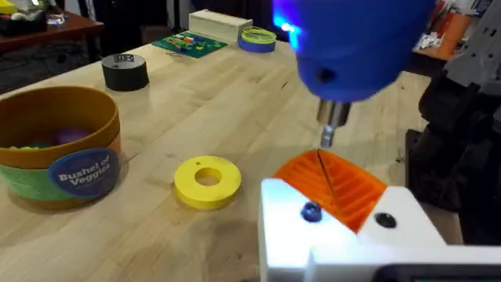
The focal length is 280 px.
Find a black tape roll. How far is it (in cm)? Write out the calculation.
Pixel: (124, 72)
Edges: (104, 75), (146, 68)
Size in the image = sqrt((146 - 104)^2 + (75 - 68)^2) = 43 px
True size ≈ 8.4 cm
Depth = focal length * true size / size in the image = 280 * 8.4 / 43 = 54.7 cm
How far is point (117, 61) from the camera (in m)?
0.603
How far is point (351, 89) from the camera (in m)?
0.088
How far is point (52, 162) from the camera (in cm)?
28.2
